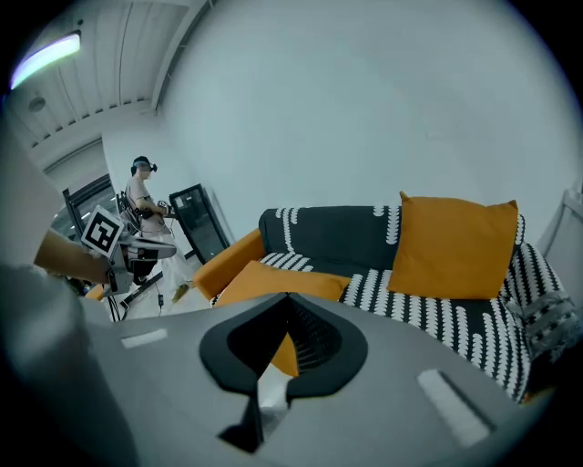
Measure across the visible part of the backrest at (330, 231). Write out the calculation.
Real size ≈ 29.5 cm
Edge pixels: (330, 207), (330, 260)
Size in pixels = 260 − 207 = 53 px
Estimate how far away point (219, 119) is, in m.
0.89
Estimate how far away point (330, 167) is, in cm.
64.3
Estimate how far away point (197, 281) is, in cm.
67.4
